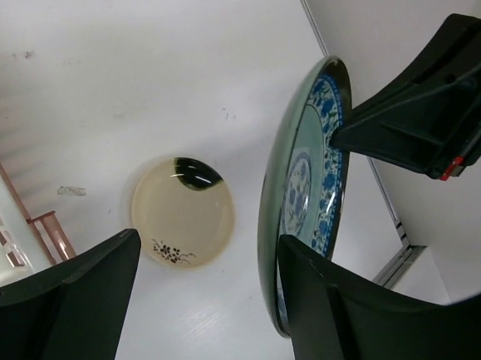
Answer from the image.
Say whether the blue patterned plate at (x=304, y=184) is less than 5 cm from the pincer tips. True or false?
False
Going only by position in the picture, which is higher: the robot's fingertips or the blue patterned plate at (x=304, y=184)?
The blue patterned plate at (x=304, y=184)
